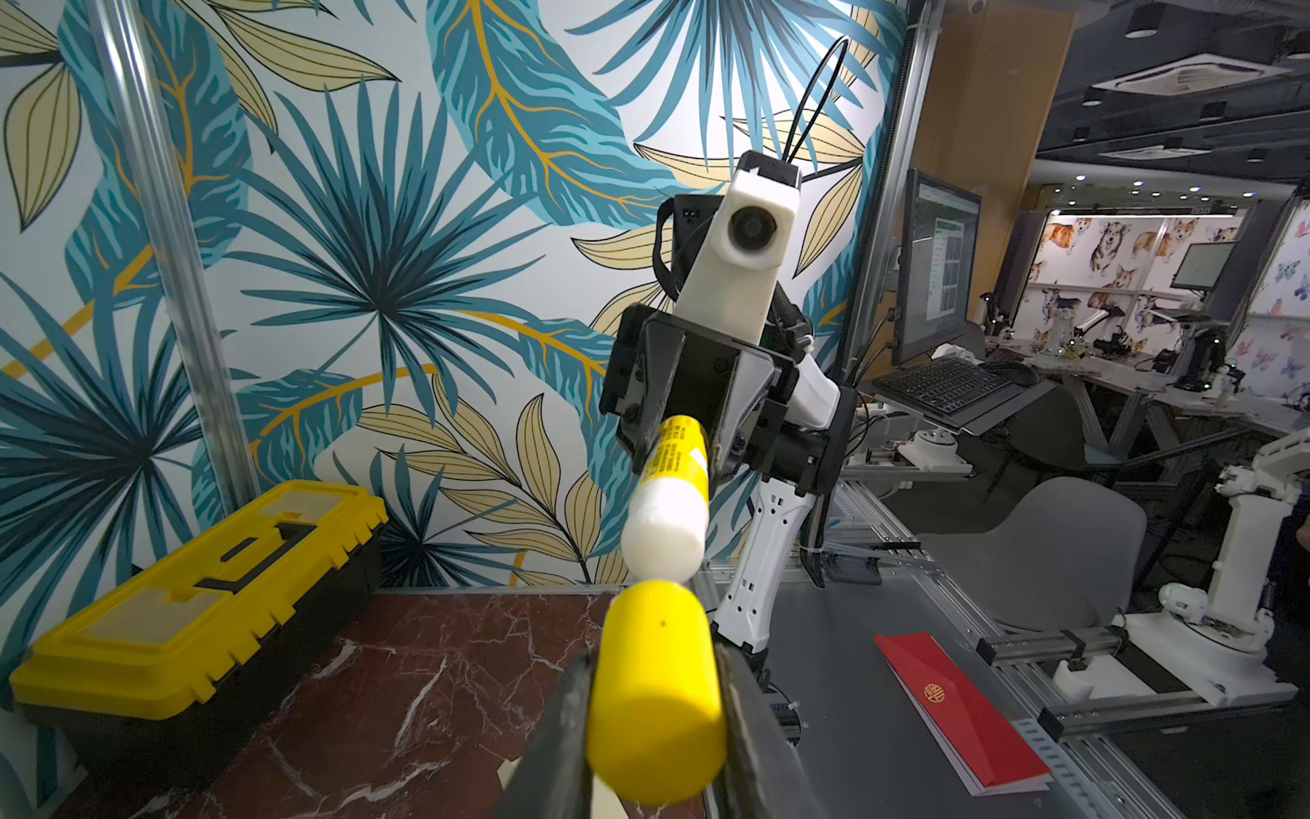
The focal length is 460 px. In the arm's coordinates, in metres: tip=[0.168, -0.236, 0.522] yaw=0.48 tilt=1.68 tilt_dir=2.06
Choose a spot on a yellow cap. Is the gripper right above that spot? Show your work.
Yellow cap: pixel (657, 738)
Going straight down, the gripper lands at: (653, 668)
Offset right in the picture ≈ 0.001 m
Offset up in the picture ≈ -0.021 m
Picture right, in the arm's axes = (cos(yaw), sin(yaw)) = (cos(0.48), sin(0.48)) = (0.887, 0.462)
Picture up, in the arm's axes = (-sin(yaw), cos(yaw)) = (-0.462, 0.887)
Move = offset right × picture right + offset up × picture up = 0.001 × (0.887, 0.462) + (-0.021) × (-0.462, 0.887) = (0.011, -0.018) m
Target = tip + move = (0.168, -0.236) + (0.011, -0.018) = (0.179, -0.254) m
Distance to move = √(0.011² + (-0.018)²) = 0.021 m
Lined up (within 0.02 m)? 0.021 ≥ 0.02, so no
